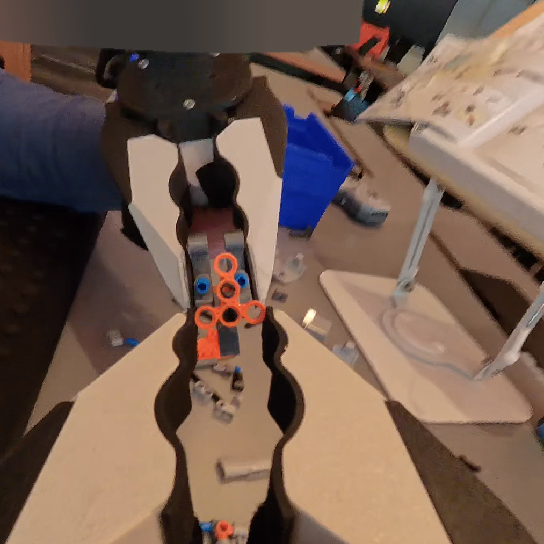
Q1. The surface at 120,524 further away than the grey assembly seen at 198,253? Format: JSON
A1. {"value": false}

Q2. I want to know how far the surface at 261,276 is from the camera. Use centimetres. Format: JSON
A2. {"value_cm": 19.5}

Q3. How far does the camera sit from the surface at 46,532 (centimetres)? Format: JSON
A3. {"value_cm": 5.6}

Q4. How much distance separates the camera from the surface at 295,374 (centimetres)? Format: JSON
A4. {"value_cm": 9.9}

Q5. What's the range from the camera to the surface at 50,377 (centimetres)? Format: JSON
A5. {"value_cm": 27.0}

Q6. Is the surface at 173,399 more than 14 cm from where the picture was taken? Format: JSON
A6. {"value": false}

